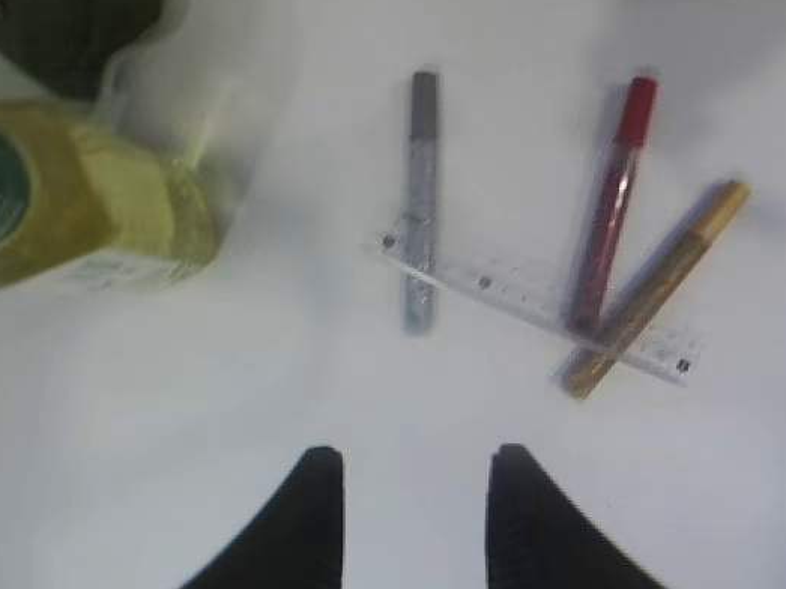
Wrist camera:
The red-capped colored glue pen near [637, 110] relative to the end effector axis, up/down, as seen from the wrist camera (cm)? Answer in JSON. Use signs: + is up. -> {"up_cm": 3.5}
Where along the depth axis is the red-capped colored glue pen, counting from the camera (cm)? Answer in JSON. -> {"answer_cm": 35.3}
Does the red-capped colored glue pen appear on the right-hand side relative to the gripper? Answer in JSON. -> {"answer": true}
